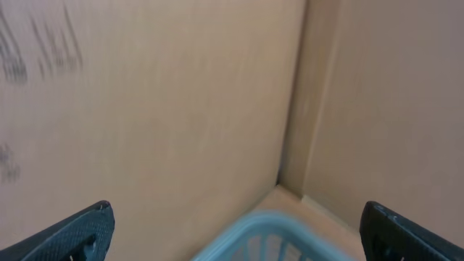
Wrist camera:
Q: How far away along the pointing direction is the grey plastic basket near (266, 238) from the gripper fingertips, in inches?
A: around 8.7 in
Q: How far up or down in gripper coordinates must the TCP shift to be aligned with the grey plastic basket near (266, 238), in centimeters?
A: down: 28.2 cm
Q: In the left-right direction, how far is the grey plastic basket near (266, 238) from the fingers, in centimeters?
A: right: 6.0 cm
